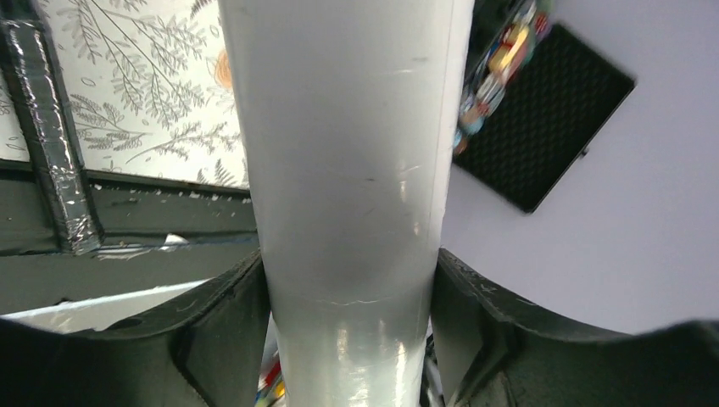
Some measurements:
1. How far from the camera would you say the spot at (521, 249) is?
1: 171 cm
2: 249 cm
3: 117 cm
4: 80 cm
4
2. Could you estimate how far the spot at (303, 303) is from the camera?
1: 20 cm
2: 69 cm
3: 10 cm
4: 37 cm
3
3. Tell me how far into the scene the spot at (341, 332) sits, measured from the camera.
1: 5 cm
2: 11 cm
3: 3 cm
2
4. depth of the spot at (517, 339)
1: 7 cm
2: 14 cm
1
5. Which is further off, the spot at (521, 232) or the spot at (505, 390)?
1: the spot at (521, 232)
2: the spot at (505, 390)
1
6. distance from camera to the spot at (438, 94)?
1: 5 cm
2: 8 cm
2
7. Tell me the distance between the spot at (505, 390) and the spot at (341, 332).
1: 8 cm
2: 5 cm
2
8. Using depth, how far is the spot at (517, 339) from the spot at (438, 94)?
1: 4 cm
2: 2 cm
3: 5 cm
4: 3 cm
3
